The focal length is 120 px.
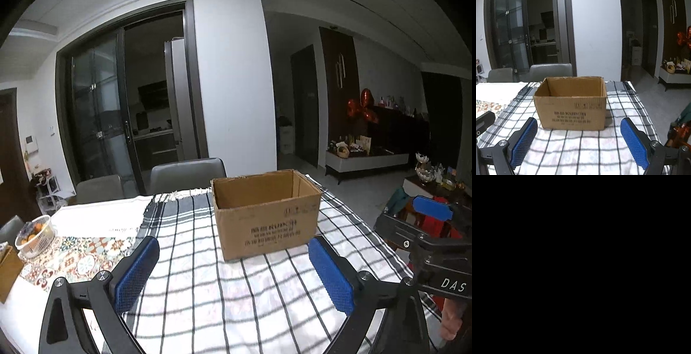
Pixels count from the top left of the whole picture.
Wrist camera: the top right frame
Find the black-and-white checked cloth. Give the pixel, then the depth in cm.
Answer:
(577, 154), 32.7 cm

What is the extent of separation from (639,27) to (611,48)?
2472 mm

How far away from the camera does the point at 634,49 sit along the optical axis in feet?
10.41

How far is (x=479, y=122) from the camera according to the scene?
9.5 centimetres

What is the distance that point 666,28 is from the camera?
5.752 ft

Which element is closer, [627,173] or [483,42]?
[627,173]

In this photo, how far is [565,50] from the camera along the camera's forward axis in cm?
161.8

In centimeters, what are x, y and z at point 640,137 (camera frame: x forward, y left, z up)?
(8.7, -4.9, -4.2)

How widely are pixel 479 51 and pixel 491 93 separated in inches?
65.50

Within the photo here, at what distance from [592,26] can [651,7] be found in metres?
2.13

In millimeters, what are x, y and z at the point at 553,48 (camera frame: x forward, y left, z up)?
(3407, 905, 1184)

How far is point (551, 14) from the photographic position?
3158mm

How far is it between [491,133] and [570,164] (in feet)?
1.21

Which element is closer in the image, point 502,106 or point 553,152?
point 553,152

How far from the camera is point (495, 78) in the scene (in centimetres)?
90.7

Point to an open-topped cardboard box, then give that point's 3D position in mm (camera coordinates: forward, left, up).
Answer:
(571,108), at (365, 37, -65)

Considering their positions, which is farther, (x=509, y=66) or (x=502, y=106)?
(x=509, y=66)

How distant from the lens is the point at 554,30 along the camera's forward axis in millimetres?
3471

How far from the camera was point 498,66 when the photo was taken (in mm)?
1788
